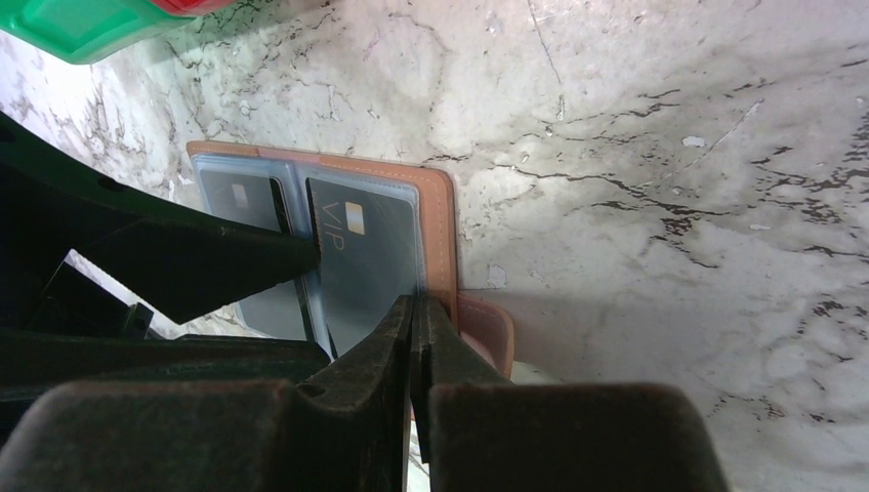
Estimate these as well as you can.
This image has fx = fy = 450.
To grasp the black credit card at pixel (363, 219), the jaws have to slide left.
The along-axis distance from the fingertips to the black credit card at pixel (363, 219) works out to 28 mm.
